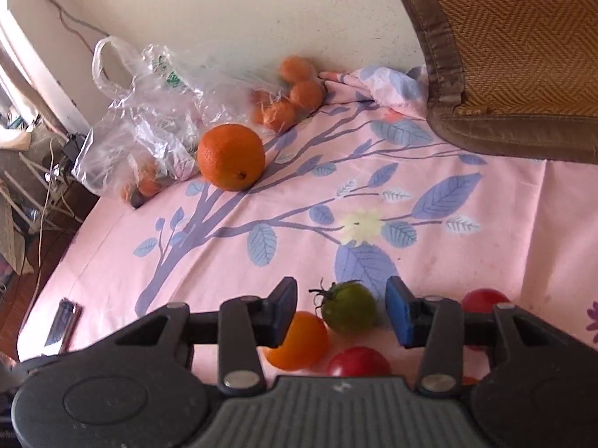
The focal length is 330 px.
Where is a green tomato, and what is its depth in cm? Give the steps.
Location: (349, 306)
Opposite edges: (320, 313), (376, 302)
Apparent size = sqrt((376 - 320)**2 + (313 - 302)**2) = 57 px
Actual size ~ 2.9 cm
Depth = focal length * actual size / apparent size = 330 * 2.9 / 57 = 16.8 cm
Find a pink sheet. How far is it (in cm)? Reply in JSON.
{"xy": [570, 232], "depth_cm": 15.0}
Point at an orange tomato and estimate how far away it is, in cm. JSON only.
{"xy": [299, 341], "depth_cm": 15.3}
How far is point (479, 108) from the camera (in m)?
0.243
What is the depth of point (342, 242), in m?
0.218
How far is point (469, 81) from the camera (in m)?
0.273
